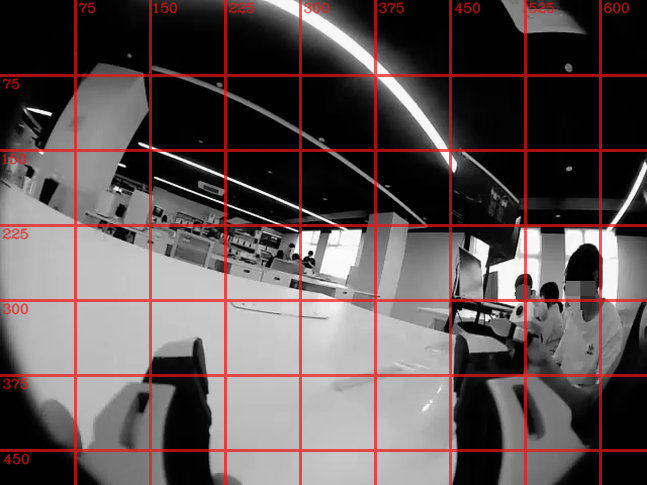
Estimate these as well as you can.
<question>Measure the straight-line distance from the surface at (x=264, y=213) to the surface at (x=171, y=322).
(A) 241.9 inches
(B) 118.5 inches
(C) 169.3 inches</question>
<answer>A</answer>
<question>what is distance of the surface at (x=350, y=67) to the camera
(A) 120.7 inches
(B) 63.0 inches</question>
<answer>B</answer>
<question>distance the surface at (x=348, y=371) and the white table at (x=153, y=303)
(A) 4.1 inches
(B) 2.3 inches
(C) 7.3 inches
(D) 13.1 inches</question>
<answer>D</answer>
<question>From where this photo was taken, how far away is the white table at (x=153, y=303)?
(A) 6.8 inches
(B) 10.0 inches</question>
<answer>B</answer>
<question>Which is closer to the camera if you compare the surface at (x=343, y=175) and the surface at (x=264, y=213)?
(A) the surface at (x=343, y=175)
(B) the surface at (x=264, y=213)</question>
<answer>A</answer>
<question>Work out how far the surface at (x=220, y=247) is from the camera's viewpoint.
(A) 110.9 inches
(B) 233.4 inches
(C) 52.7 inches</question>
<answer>A</answer>
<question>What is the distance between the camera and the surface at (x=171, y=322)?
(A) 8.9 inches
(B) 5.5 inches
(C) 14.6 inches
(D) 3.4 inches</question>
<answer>A</answer>
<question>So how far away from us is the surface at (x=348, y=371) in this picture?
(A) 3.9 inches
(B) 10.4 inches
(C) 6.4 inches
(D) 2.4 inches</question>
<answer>B</answer>
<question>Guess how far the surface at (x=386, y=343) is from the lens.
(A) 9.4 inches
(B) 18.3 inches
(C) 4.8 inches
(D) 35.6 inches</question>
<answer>B</answer>
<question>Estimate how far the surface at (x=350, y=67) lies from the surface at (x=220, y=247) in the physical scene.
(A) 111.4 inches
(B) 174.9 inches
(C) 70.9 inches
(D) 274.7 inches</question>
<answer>A</answer>
